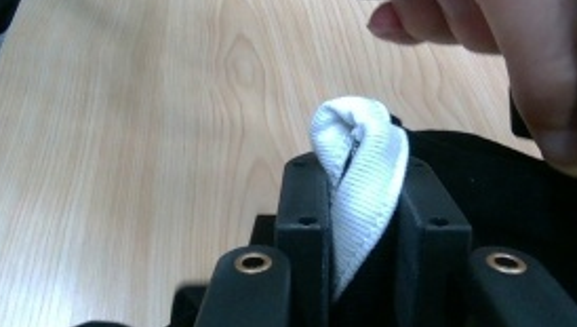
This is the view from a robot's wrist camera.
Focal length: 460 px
Measured from the camera, the farther of the spot at (x=529, y=51) and the spot at (x=470, y=74) is the spot at (x=470, y=74).
In this image, the depth of the spot at (x=123, y=300) is roughly 16.9 centimeters.
The estimated depth of the spot at (x=87, y=262) from the camera is 17.6 centimeters.
